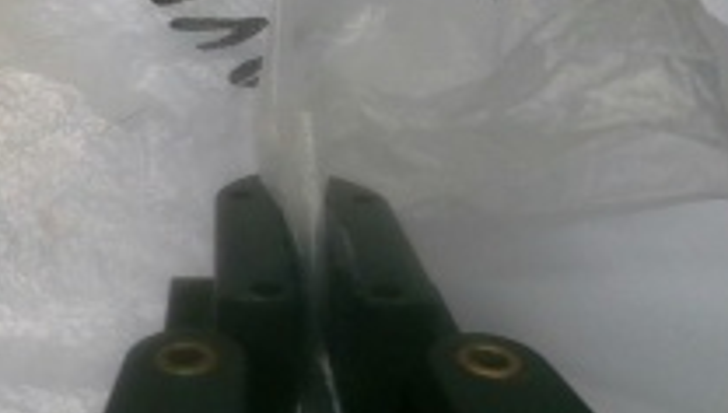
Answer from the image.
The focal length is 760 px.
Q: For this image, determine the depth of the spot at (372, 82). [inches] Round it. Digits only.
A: 5
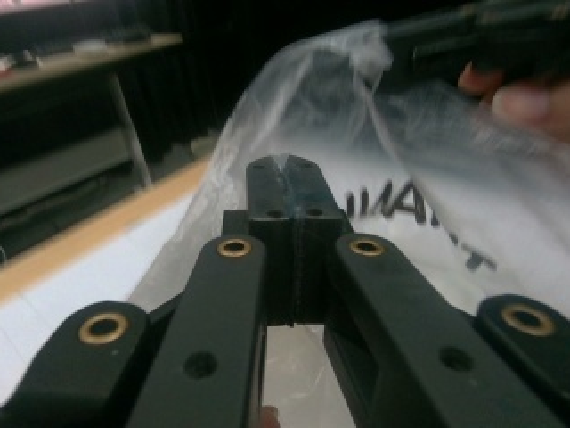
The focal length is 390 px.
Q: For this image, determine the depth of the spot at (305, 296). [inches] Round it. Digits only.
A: 4
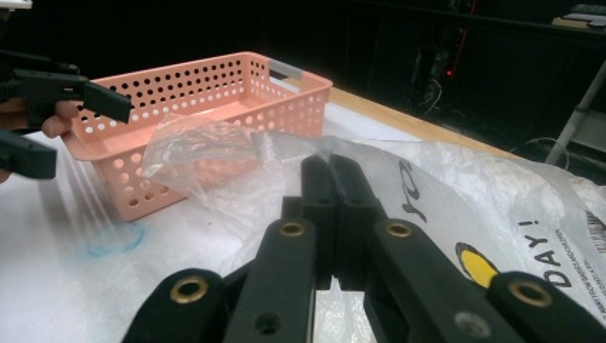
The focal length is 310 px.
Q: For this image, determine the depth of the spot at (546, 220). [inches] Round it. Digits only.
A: 10
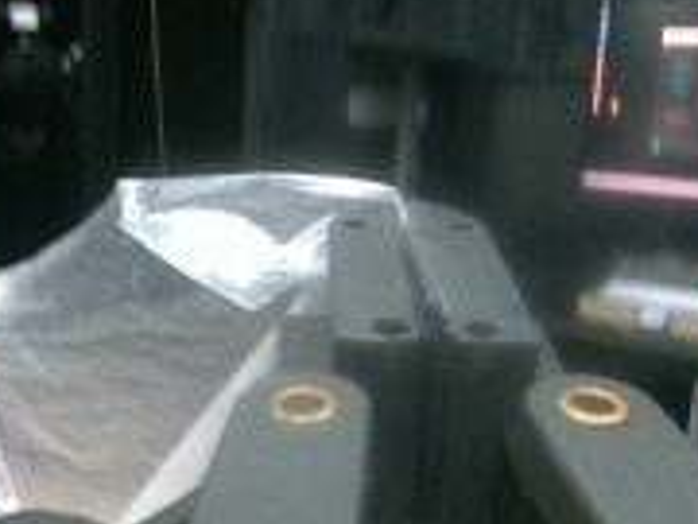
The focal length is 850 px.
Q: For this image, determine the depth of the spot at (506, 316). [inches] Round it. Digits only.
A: 3
